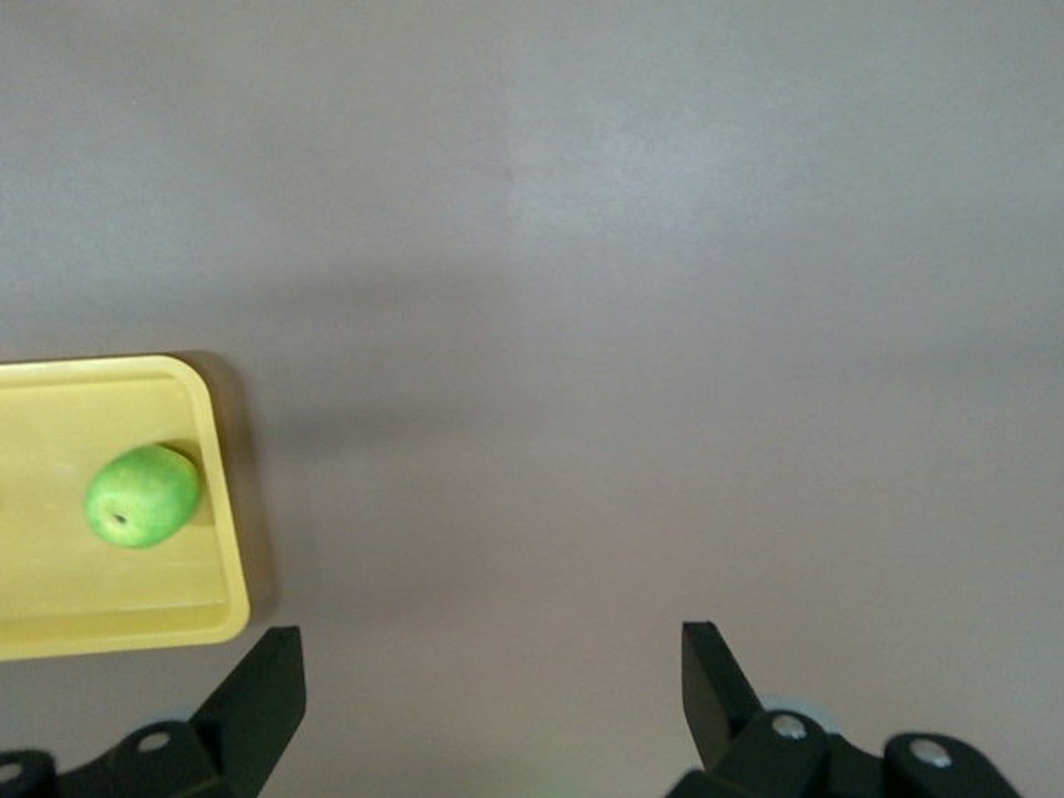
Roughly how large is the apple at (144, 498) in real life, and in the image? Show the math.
True span ≈ 7.5 cm
Edges: (108, 462), (177, 531)
Apparent span = √((177 − 108)² + (531 − 462)²) = 98 px
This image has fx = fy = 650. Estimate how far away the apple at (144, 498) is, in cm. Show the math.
Depth = focal length × true span / apparent span = 650 × 7.5 / 98 = 49.7 cm
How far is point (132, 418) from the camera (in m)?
0.545
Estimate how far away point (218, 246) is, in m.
0.516
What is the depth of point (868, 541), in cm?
61.8
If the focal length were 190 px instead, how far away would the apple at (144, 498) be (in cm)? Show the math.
Depth = focal length × true span / apparent span = 190 × 7.5 / 98 = 14.5 cm
